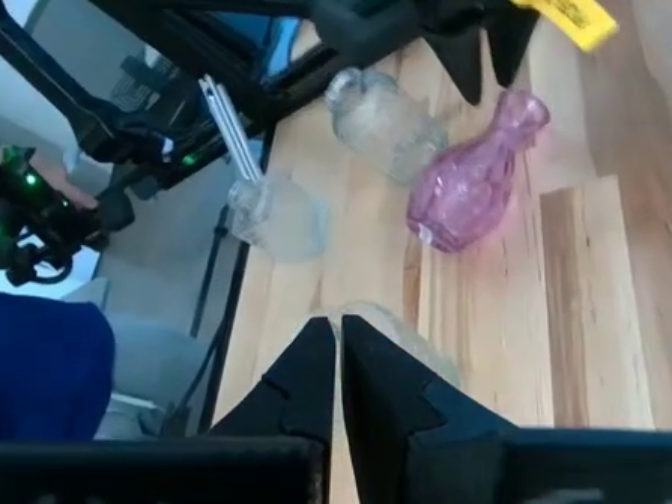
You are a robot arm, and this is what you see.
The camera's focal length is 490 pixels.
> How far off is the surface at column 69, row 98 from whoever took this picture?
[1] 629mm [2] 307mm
1
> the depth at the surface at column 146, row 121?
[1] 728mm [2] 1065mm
1
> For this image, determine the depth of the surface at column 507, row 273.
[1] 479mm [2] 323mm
2
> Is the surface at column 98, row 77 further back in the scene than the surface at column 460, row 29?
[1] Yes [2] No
1
